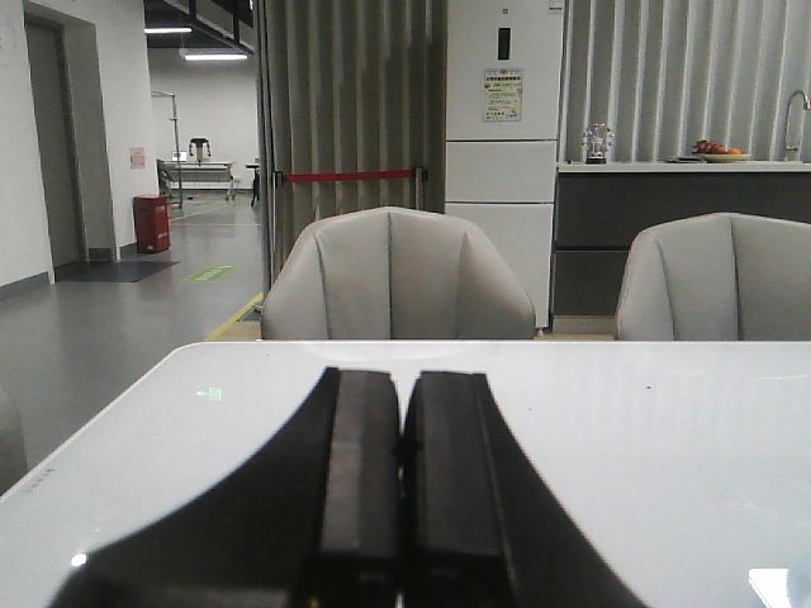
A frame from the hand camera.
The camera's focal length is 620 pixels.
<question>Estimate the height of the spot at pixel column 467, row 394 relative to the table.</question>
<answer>24.1 cm.</answer>
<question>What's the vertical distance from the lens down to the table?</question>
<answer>28.2 cm.</answer>
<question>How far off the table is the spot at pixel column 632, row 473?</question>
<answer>0.0 cm.</answer>
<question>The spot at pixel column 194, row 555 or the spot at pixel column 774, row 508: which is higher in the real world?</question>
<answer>The spot at pixel column 194, row 555.</answer>
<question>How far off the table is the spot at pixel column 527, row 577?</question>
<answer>23.5 cm.</answer>
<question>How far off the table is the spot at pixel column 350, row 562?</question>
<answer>23.6 cm.</answer>
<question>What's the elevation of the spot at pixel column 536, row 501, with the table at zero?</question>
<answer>23.7 cm.</answer>
